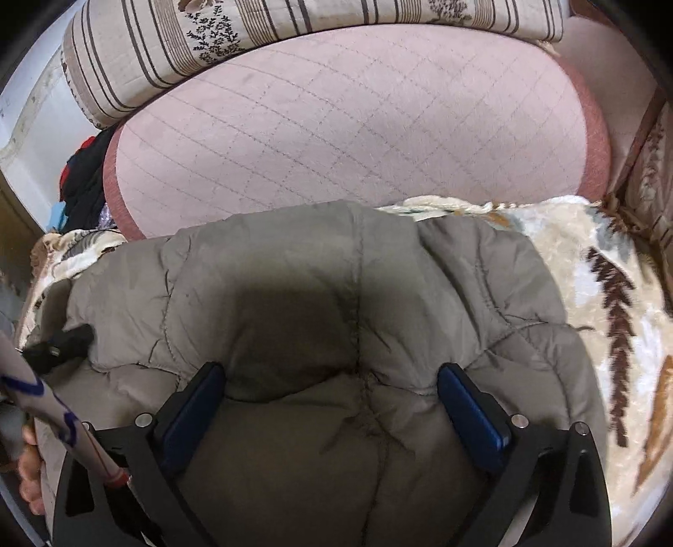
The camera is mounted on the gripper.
Which one is closer up, the surface at column 328, row 155 or the surface at column 340, row 373? the surface at column 340, row 373
Which one is closer up, the surface at column 523, row 210 or the surface at column 147, row 382? the surface at column 147, row 382
Which one is closer up, the pink quilted cushion seen at column 344, row 126 or the surface at column 317, row 273? the surface at column 317, row 273
Guess how far the surface at column 171, row 126 is from the lens. Roughly is fine. about 0.22 m
The surface at column 328, row 155 and the surface at column 171, row 126: distance? Roughly is fine. about 0.20 m
